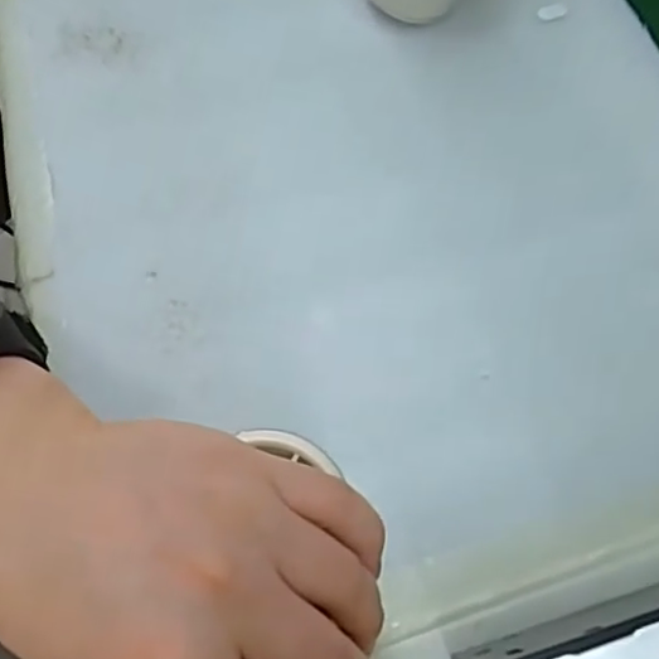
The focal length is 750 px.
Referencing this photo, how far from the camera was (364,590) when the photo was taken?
23.5cm

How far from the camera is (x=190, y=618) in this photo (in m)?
0.19

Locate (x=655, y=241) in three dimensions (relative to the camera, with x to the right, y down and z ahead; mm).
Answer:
(151, -41, 356)

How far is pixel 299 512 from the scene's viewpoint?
223mm

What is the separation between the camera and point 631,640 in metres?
0.21

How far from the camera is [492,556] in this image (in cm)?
29.7

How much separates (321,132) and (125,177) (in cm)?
10.6

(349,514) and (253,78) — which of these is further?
(253,78)

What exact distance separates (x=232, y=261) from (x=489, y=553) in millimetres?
171

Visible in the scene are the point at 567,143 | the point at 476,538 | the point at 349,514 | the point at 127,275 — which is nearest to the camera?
the point at 349,514

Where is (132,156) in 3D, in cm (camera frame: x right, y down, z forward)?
(-10.3, -9.0, 38.0)

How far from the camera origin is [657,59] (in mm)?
405

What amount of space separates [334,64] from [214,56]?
6.7cm

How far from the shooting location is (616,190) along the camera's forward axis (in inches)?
14.65

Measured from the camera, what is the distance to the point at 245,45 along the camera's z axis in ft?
1.35

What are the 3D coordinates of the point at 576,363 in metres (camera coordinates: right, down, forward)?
(0.108, 0.015, 0.336)

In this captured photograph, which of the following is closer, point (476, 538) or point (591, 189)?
point (476, 538)

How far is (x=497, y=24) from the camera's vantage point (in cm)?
41.7

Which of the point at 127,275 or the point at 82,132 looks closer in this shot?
the point at 127,275

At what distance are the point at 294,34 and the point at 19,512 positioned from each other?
1.005 ft

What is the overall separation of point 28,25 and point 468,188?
267 millimetres

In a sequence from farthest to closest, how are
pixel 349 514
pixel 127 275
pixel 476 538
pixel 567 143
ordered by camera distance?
pixel 567 143, pixel 127 275, pixel 476 538, pixel 349 514

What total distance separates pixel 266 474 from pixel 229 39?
0.28 metres
